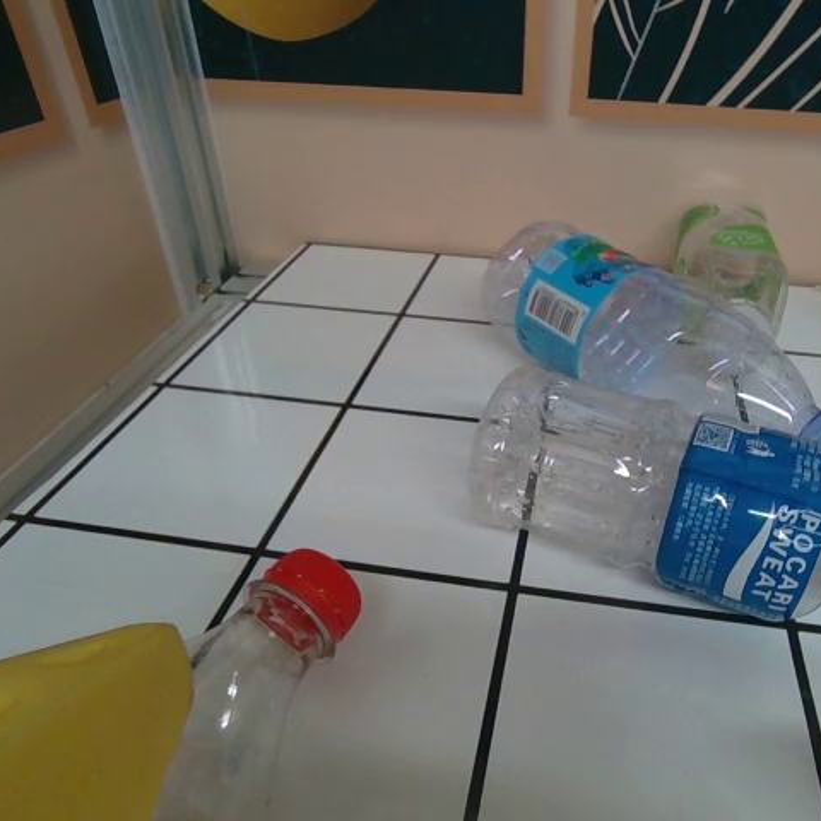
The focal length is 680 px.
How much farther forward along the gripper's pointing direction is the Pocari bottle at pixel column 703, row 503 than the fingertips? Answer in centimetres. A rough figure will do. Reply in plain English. The approach-axis offset between the TCP and the Pocari bottle at pixel column 703, row 503 is 11 centimetres.
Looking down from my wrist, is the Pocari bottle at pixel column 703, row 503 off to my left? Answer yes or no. No.
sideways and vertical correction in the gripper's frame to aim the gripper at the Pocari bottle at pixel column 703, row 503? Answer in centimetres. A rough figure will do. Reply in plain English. The alignment correction needed for the Pocari bottle at pixel column 703, row 503 in the tool frame is 6 centimetres to the right and 5 centimetres down.
